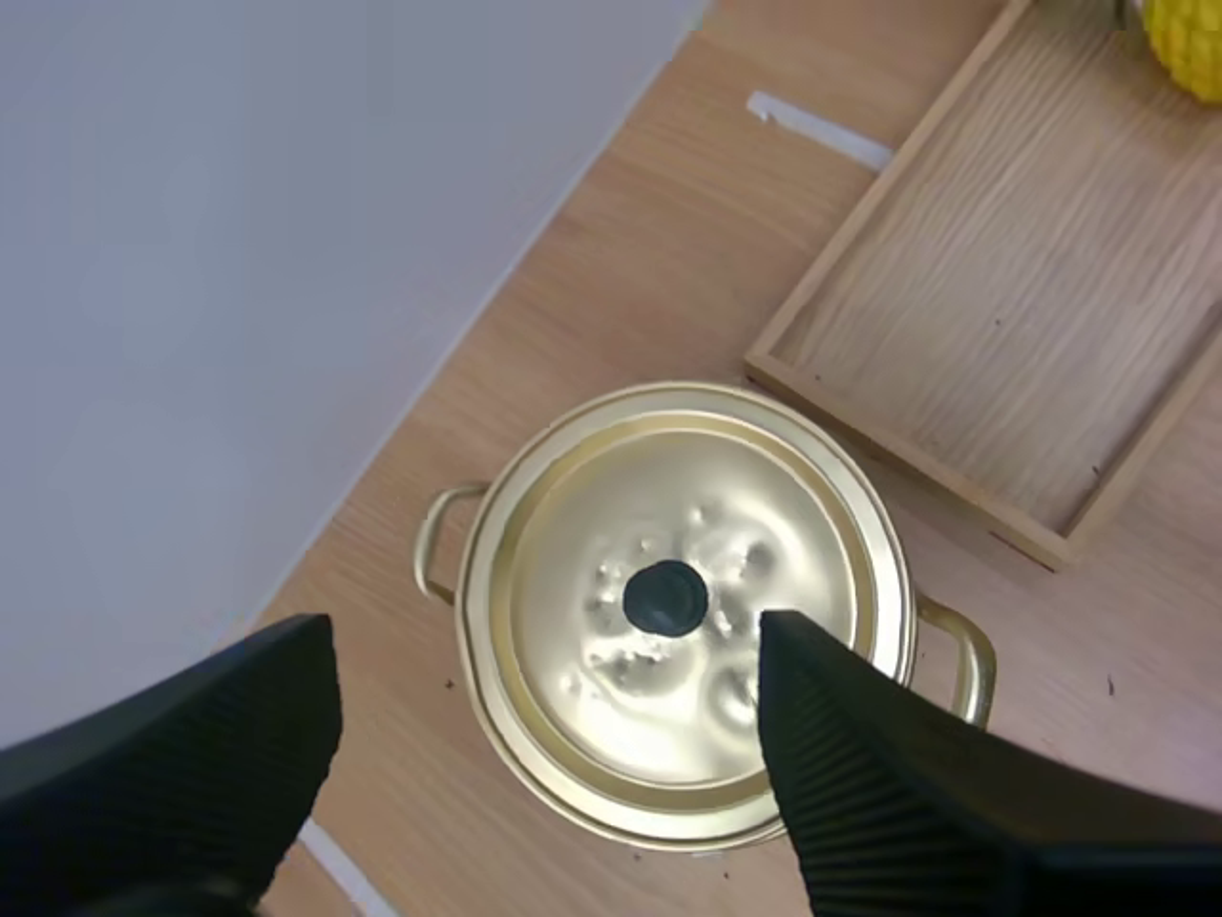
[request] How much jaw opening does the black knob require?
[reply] about 2.9cm
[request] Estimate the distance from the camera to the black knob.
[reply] about 25.2cm
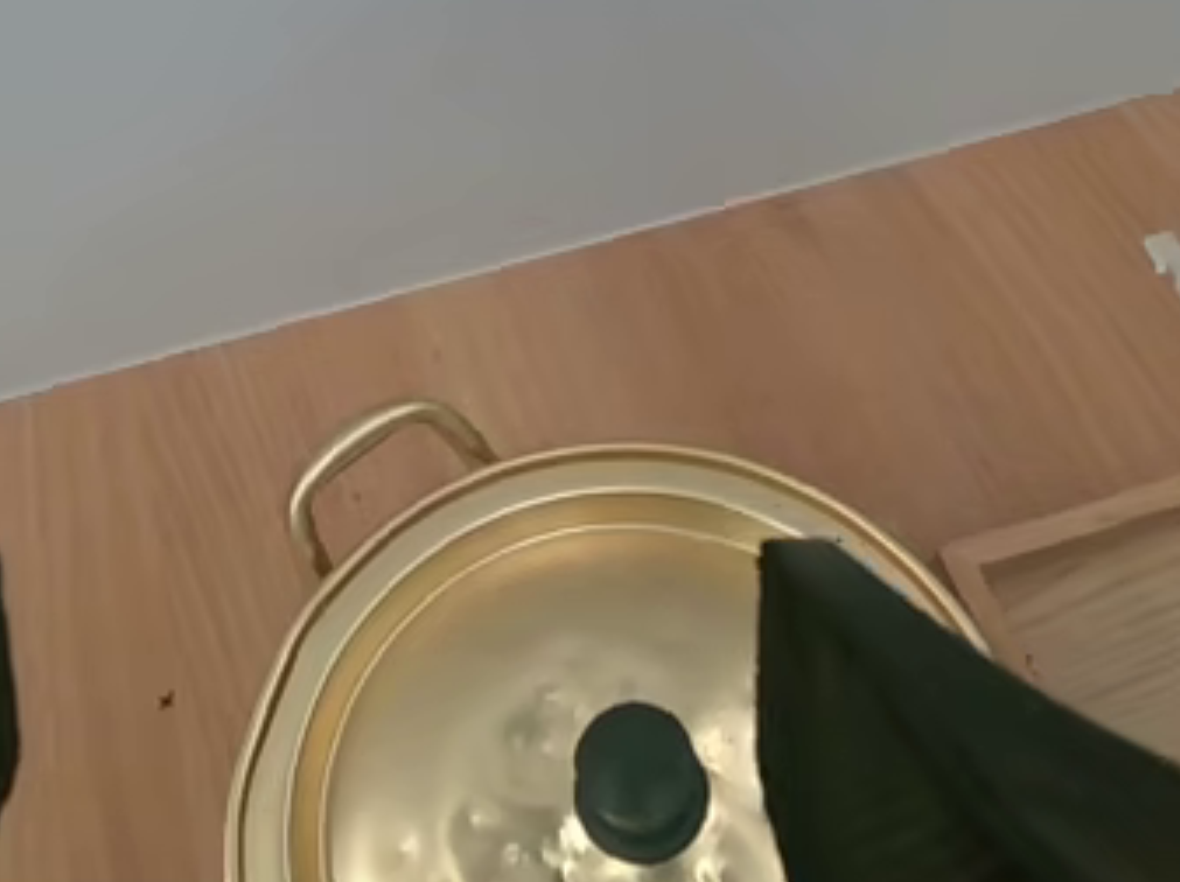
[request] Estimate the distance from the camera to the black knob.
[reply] about 26.4cm
